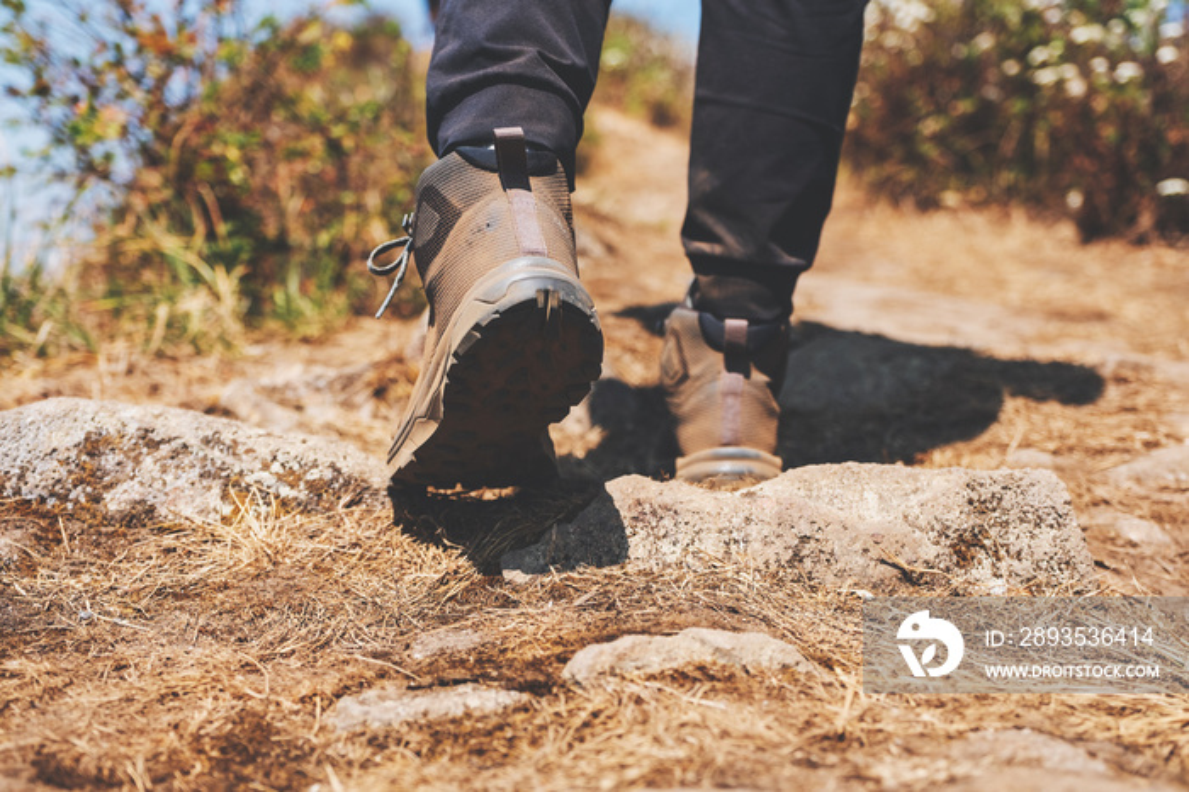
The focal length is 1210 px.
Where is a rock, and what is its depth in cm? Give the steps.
Pixel: (833, 529)
Edge pixels: (501, 560), (1077, 529)
Apparent span = sqrt((1077 - 501)**2 + (560 - 529)**2) = 577 px
Physical span ~ 38.8 cm
Depth = focal length * physical span / apparent span = 1210 * 38.8 / 577 = 81.4 cm
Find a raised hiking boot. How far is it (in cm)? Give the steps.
Pixel: (493, 322)
Edge pixels: (483, 485), (513, 128)
Apparent span = sqrt((513 - 483)**2 + (485 - 128)**2) = 358 px
Physical span ~ 22.0 cm
Depth = focal length * physical span / apparent span = 1210 * 22.0 / 358 = 74.4 cm
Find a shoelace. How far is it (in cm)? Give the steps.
Pixel: (396, 264)
Edge pixels: (376, 316), (410, 213)
Apparent span = sqrt((410 - 376)**2 + (316 - 213)**2) = 108 px
Physical span ~ 7.7 cm
Depth = focal length * physical span / apparent span = 1210 * 7.7 / 108 = 86.3 cm
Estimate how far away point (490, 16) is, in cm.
73.6
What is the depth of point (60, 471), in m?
0.841
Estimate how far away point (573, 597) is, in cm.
75.9
